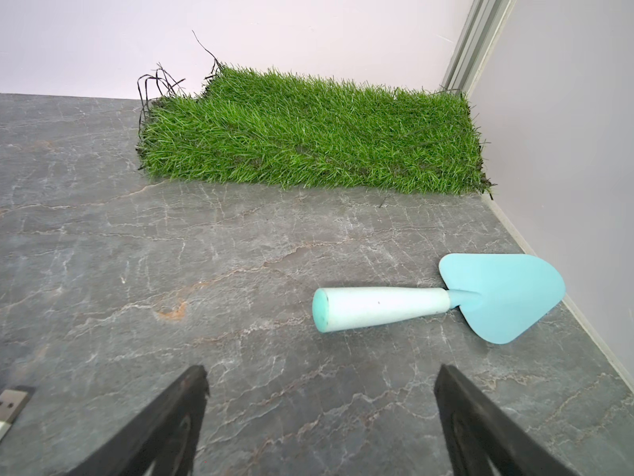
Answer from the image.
Prompt: Determine whether the spot at pixel (369, 299) is positioned at a distance of less than 28 cm from the camera. Answer yes or no.
Response: yes

Prompt: depth of the spot at pixel (333, 178)
No need to be exact.
Response: 27 cm

Prompt: The spot at pixel (221, 225) — depth? No need to be exact.
Response: 24 cm

Prompt: Estimate the camera's range to the spot at pixel (93, 37). No need to be exact.
Response: 33 cm

Prompt: How far away does the spot at pixel (90, 41) sit from the point where this was shot? No need to be exact.
Response: 33 cm

Prompt: Camera-wise, the spot at pixel (74, 35) or the spot at pixel (621, 364), which is closer?
Response: the spot at pixel (621, 364)

Prompt: Measure the spot at pixel (93, 37) to the spot at pixel (74, 35), straight line. No need to be exact.
Response: 2 cm

